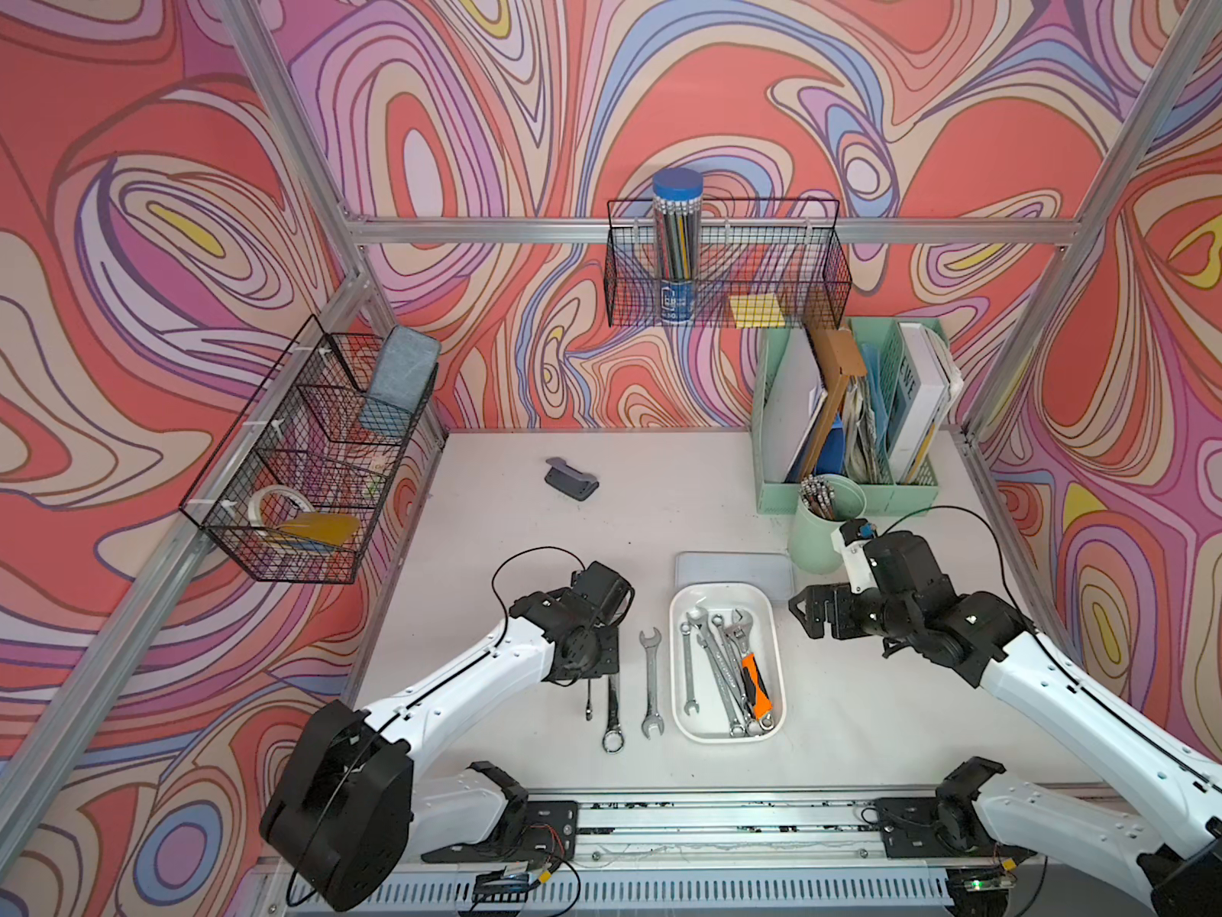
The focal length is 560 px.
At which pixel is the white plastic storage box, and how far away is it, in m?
(766, 605), 0.892 m
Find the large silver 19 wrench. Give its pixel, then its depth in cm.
(699, 618), 93.7 cm
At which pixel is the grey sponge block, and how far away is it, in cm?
(408, 360), 82.3 cm
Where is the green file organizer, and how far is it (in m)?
(873, 400), 0.948 m
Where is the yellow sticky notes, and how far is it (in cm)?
(763, 309), 92.7 cm
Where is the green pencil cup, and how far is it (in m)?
(825, 503), 0.893 m
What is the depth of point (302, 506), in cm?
74.3
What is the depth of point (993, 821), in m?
0.619
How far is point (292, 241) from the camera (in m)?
0.805
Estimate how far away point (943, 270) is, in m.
0.999
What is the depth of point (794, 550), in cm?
102.2
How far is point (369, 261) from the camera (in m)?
0.946
